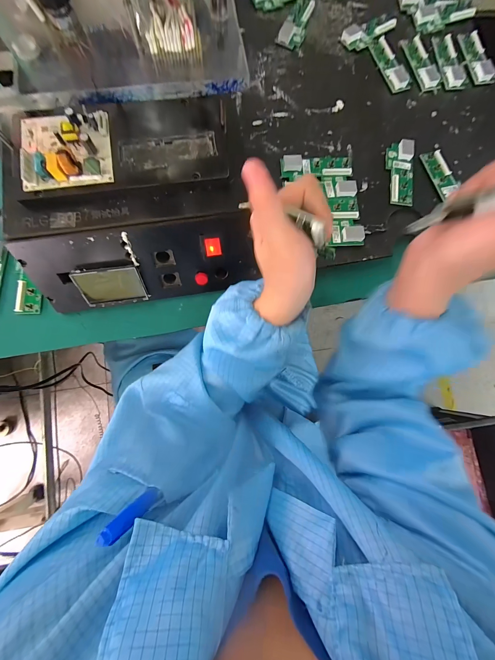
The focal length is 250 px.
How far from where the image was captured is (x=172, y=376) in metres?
0.269

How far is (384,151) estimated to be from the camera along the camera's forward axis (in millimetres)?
373

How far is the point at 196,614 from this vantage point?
0.134 m

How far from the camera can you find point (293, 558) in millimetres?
176

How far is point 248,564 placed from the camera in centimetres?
17.0

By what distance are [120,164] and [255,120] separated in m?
0.227

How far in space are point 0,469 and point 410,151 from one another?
56.11 inches

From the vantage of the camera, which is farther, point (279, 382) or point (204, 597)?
point (279, 382)

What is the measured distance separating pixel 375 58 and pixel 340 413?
21.66 inches

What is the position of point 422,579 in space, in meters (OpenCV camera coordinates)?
(0.102, 0.144, 0.147)

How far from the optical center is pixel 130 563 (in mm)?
156

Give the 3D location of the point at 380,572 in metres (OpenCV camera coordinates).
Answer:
(0.081, 0.148, 0.155)

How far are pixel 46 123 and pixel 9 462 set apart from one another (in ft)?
3.751

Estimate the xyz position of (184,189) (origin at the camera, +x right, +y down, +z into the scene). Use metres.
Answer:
(-0.068, -0.152, 0.275)

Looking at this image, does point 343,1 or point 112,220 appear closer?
point 112,220

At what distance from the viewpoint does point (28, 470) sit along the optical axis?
0.965m

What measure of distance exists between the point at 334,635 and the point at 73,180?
0.417 m

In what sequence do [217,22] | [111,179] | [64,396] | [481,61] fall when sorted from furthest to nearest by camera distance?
[64,396] → [481,61] → [111,179] → [217,22]

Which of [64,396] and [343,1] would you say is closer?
[343,1]

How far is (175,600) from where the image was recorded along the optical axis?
5.35 inches

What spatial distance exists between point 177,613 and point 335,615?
0.302 ft

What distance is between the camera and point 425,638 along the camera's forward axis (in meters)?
0.130

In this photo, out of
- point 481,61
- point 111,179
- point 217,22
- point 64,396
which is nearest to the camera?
point 217,22
